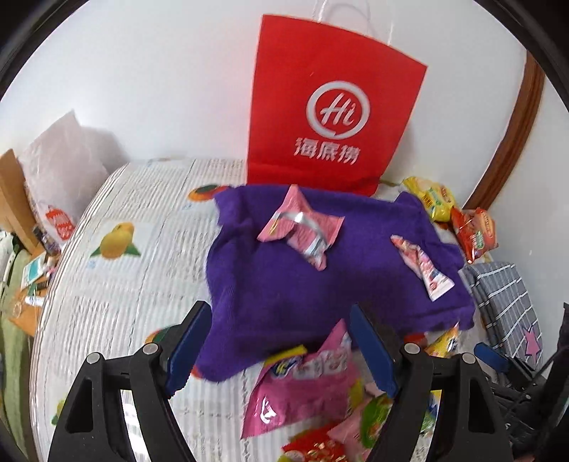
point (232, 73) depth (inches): 10.8
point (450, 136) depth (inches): 13.9
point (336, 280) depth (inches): 10.0
